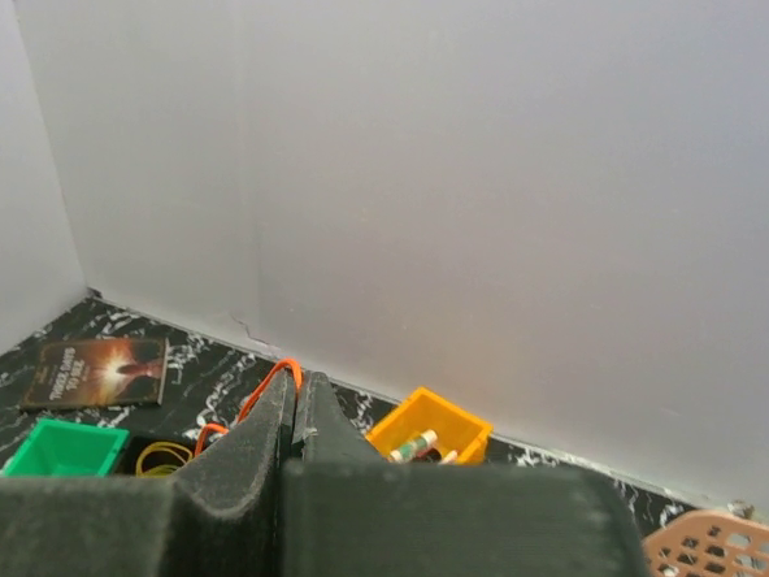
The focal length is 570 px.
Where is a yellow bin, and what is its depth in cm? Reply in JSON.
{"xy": [425, 412], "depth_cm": 81.2}
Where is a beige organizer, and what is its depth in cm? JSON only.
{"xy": [742, 572], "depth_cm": 44.6}
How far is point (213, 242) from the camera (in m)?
0.93
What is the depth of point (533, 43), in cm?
59.9
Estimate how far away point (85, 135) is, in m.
0.93
